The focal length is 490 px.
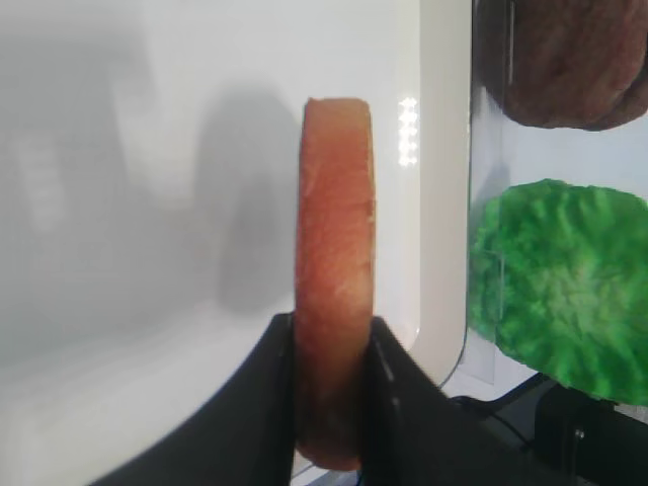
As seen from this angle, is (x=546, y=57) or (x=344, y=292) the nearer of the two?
(x=344, y=292)

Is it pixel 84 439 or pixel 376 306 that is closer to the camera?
pixel 84 439

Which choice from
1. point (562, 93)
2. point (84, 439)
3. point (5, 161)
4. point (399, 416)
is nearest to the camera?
point (399, 416)

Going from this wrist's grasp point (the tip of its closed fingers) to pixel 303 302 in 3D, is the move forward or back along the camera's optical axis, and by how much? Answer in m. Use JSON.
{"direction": "back", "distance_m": 0.026}

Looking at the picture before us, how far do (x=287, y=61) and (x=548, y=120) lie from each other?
0.13 meters

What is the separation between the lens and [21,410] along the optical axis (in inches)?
6.38

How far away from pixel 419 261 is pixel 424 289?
0.02 m

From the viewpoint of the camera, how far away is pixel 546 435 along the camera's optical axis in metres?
0.44

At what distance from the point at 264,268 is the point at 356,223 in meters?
0.12

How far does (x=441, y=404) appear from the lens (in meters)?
0.08

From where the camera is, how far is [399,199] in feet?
0.84

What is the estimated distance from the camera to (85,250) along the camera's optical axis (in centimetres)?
16.6

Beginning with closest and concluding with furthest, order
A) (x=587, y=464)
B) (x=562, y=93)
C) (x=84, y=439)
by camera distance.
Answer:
1. (x=84, y=439)
2. (x=562, y=93)
3. (x=587, y=464)

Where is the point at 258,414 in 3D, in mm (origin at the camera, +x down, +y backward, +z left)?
(29, -75, 10)

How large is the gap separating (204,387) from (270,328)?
0.11 metres

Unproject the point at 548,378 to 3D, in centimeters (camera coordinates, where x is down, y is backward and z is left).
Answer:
(13.9, -44.2, -19.7)

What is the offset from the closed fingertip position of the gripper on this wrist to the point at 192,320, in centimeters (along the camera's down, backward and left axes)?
(1.1, -7.3, 5.3)

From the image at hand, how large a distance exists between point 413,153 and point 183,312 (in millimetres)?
139

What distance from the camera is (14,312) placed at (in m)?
0.16

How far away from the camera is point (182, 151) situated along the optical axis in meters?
0.18

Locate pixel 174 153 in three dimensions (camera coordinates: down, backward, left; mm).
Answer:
(-24, -179, 54)

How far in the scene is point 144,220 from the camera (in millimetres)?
176

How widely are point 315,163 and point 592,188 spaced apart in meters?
0.22

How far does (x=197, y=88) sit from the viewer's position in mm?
180

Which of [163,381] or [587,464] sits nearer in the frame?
[163,381]

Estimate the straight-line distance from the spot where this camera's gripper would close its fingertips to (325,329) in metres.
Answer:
0.03

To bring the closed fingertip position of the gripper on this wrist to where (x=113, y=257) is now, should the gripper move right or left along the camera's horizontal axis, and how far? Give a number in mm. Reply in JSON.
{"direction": "left", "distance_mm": 74}
